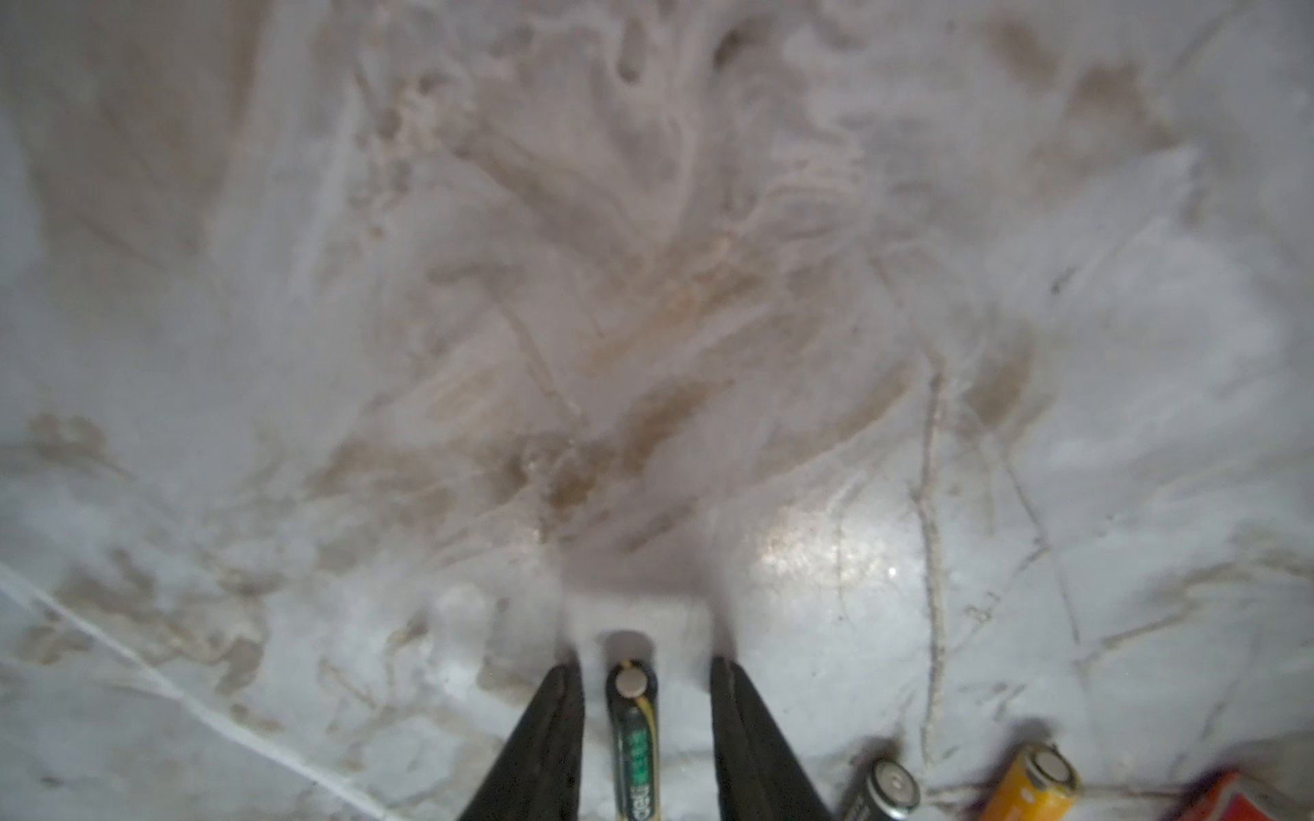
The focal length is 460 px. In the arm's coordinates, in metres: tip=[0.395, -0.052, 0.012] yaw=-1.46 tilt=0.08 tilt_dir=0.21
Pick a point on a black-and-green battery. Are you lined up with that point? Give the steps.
Black-and-green battery: at (632, 682)
Going straight down, the gripper lands at: (650, 688)
Offset right in the image: about -0.004 m
Offset up in the image: about 0.004 m
Image right, in the arm's axes = (cos(yaw), sin(yaw)) = (cos(-1.46), sin(-1.46)) = (0.111, -0.994)
Image up, in the arm's axes = (-sin(yaw), cos(yaw)) = (0.994, 0.111)
Move = offset right * image right + offset up * image up = -0.004 * (0.111, -0.994) + 0.004 * (0.994, 0.111) = (0.004, 0.004) m
New position = tip + move = (0.395, -0.052) + (0.004, 0.004) = (0.399, -0.048) m
Distance to move = sqrt(0.004^2 + 0.004^2) = 0.006 m
Lined up (within 0.02 m)? 0.006 < 0.02, so yes
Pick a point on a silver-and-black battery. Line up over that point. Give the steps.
Silver-and-black battery: at (887, 796)
Going straight down, the gripper lands at: (650, 688)
Offset right in the image: about 0.052 m
Offset up in the image: about -0.025 m
Image right, in the arm's axes = (cos(yaw), sin(yaw)) = (cos(-1.46), sin(-1.46)) = (0.111, -0.994)
Image up, in the arm's axes = (-sin(yaw), cos(yaw)) = (0.994, 0.111)
Move = offset right * image right + offset up * image up = 0.052 * (0.111, -0.994) + (-0.025) * (0.994, 0.111) = (-0.019, -0.054) m
New position = tip + move = (0.395, -0.052) + (-0.019, -0.054) = (0.376, -0.106) m
Distance to move = sqrt((-0.019)^2 + (-0.054)^2) = 0.057 m
Lined up before the move (within 0.02 m)? 0.057 >= 0.02, so no
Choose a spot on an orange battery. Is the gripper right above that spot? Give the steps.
Orange battery: at (1037, 788)
Going straight down, the gripper lands at: (650, 688)
Offset right in the image: about 0.082 m
Offset up in the image: about -0.020 m
Image right, in the arm's axes = (cos(yaw), sin(yaw)) = (cos(-1.46), sin(-1.46)) = (0.111, -0.994)
Image up, in the arm's axes = (-sin(yaw), cos(yaw)) = (0.994, 0.111)
Move = offset right * image right + offset up * image up = 0.082 * (0.111, -0.994) + (-0.020) * (0.994, 0.111) = (-0.011, -0.084) m
New position = tip + move = (0.395, -0.052) + (-0.011, -0.084) = (0.384, -0.136) m
Distance to move = sqrt((-0.011)^2 + (-0.084)^2) = 0.085 m
Lined up (within 0.02 m)? 0.085 >= 0.02, so no
